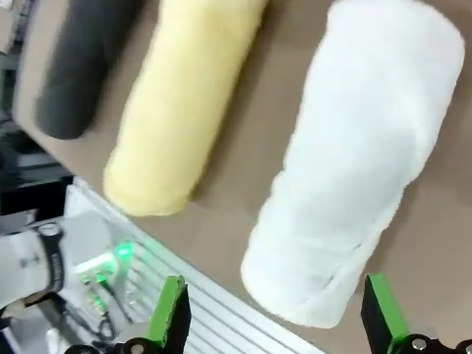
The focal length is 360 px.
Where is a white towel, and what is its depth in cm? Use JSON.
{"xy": [386, 63], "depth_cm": 16.2}
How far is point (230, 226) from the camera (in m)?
0.313
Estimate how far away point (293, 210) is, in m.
0.198
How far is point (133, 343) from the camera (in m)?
0.095
